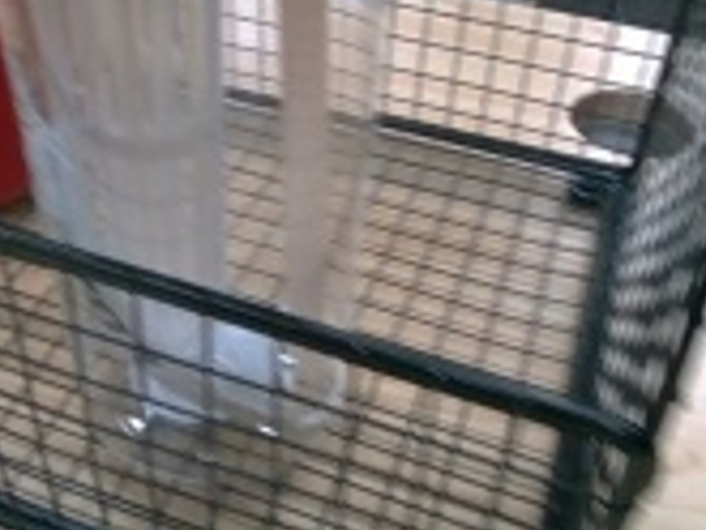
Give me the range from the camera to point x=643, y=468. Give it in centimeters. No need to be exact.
14 centimeters
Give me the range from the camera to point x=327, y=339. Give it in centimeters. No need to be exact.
14 centimeters
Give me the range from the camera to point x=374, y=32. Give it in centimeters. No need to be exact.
16 centimeters
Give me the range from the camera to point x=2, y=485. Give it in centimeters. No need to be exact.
24 centimeters
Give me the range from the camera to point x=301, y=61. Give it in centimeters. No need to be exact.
15 centimeters
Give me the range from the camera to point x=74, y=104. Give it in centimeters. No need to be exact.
15 centimeters
